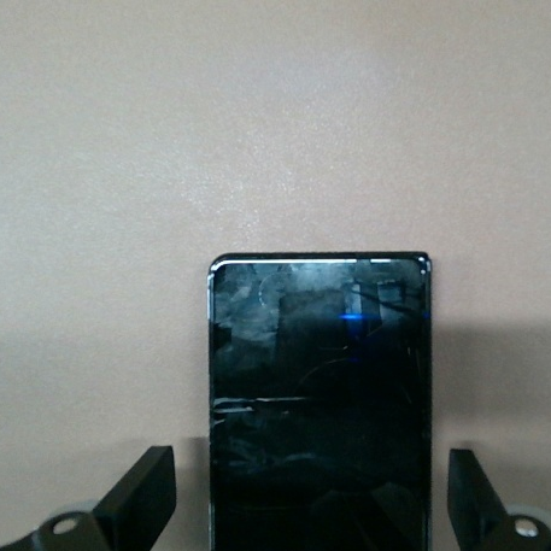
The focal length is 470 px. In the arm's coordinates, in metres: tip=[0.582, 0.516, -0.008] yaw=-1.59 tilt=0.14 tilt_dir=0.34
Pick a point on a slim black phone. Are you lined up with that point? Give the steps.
Slim black phone: at (321, 394)
Spot straight below the gripper: (315, 461)
Offset right in the image ≈ 0.004 m
Offset up in the image ≈ 0.027 m
Image right, in the arm's axes = (cos(yaw), sin(yaw)) = (cos(-1.59), sin(-1.59)) = (-0.019, -1.000)
Image up, in the arm's axes = (-sin(yaw), cos(yaw)) = (1.000, -0.019)
Move = offset right × image right + offset up × image up = 0.004 × (-0.019, -1.000) + 0.027 × (1.000, -0.019) = (0.027, -0.005) m
New position = tip + move = (0.582, 0.516) + (0.027, -0.005) = (0.609, 0.511) m
Length of the move = √(0.027² + (-0.005)²) = 0.027 m
Lined up (within 0.02 m)? 0.027 ≥ 0.02, so no
